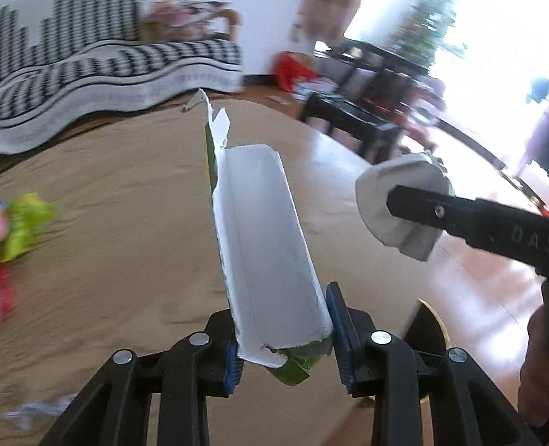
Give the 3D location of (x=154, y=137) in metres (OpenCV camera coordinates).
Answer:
(-0.195, -0.137, 0.373)

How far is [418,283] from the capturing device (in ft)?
0.850

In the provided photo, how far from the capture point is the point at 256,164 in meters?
0.119

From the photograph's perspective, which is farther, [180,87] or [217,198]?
[180,87]

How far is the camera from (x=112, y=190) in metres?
0.276

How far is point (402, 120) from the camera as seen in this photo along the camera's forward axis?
50.15 inches

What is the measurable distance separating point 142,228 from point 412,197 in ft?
0.806

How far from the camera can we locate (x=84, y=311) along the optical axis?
0.562ft

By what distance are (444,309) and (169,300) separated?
0.925 m

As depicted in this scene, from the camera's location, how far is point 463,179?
1.633 meters

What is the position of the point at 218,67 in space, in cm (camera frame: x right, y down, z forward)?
(-23.6, -63.2, 90.8)

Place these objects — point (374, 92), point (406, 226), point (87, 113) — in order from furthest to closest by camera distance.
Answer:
point (374, 92) > point (87, 113) > point (406, 226)

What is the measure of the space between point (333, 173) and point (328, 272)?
0.186m

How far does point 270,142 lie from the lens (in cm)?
41.4

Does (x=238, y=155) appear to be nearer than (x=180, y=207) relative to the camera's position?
Yes

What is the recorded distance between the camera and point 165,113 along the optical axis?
0.441 metres

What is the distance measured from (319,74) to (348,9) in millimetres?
748

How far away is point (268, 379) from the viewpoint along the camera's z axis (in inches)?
6.71

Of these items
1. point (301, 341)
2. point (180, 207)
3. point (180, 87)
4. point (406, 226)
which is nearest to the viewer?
point (301, 341)

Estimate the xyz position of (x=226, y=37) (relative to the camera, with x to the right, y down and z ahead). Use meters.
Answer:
(-0.228, -0.832, 0.934)

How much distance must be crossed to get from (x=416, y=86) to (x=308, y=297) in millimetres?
1459

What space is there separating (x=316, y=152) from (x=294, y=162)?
0.059 meters
